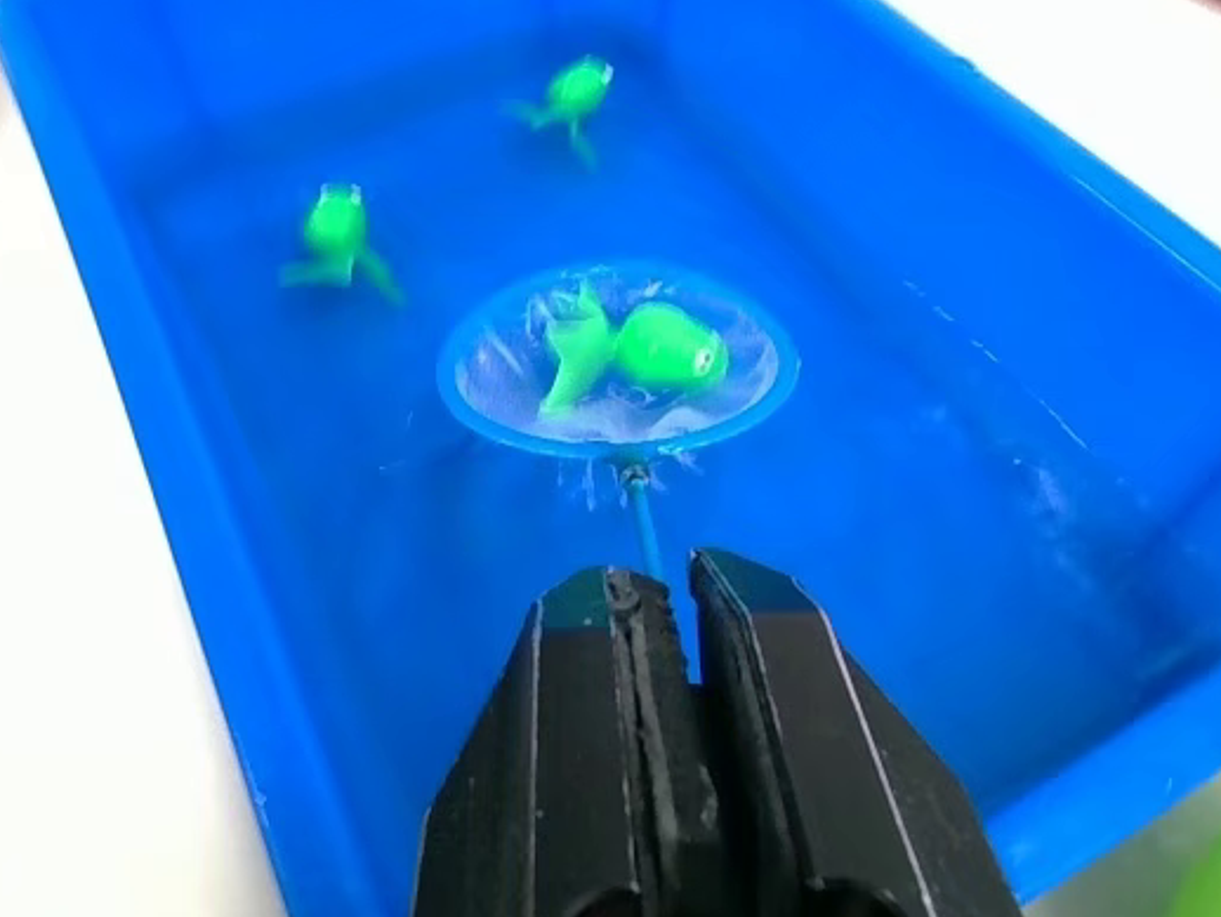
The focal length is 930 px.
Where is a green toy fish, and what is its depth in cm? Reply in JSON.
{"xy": [335, 220], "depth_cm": 25.4}
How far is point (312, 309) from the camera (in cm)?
25.3
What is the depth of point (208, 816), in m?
0.203
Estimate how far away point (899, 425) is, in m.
0.231
